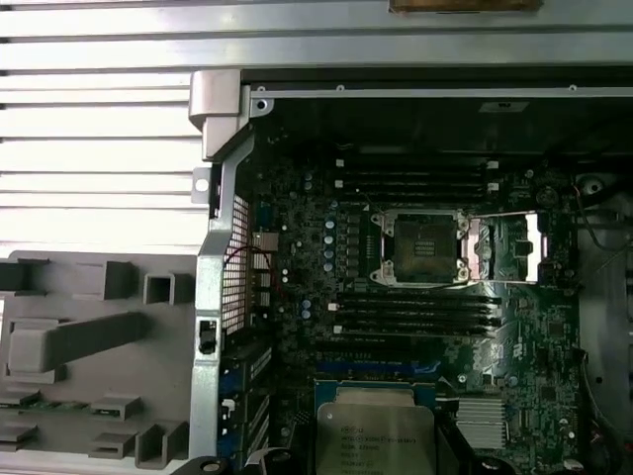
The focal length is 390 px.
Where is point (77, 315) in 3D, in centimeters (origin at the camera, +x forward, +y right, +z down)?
(40.5, -24.8, 7.5)

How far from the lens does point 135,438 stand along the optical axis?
38.7 cm

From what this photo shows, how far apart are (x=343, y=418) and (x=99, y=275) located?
0.353 meters

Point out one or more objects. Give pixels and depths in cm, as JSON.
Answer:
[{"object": "cpu", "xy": [375, 435], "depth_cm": 14.5}]

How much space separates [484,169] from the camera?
0.362 m

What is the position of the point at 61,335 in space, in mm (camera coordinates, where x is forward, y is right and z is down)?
(282, -185, 67)

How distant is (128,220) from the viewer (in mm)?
417

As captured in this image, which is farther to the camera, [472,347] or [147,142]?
[147,142]

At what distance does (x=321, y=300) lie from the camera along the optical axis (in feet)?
1.223

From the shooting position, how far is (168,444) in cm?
35.6

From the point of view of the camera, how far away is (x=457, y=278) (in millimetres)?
364

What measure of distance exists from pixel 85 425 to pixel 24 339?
0.573ft

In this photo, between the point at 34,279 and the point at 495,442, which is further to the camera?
the point at 34,279

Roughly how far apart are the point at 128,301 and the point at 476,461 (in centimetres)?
37.6

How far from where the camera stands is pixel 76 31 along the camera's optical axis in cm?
43.6

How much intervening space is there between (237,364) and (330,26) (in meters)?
0.350

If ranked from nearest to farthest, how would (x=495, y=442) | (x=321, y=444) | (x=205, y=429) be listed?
(x=321, y=444), (x=205, y=429), (x=495, y=442)

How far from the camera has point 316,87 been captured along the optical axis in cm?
23.7
